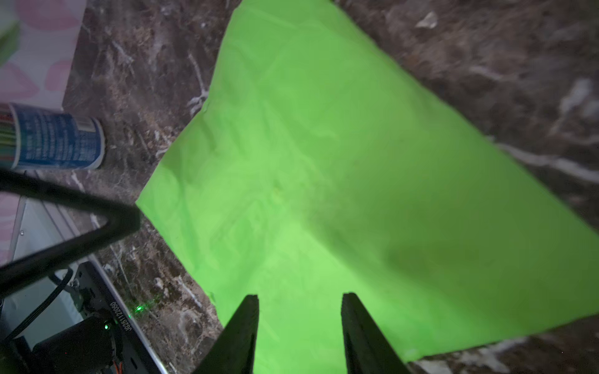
How far back from the lens is the blue can seen at x=55, y=141?
=> 23.2 cm
Which of the green raincoat seen at x=323, y=162 and the surface at x=103, y=158 is at the greater distance from the camera?
=> the surface at x=103, y=158
Distance of the green raincoat seen at x=323, y=162 relative to the surface at x=150, y=88?
=> 22.2 cm
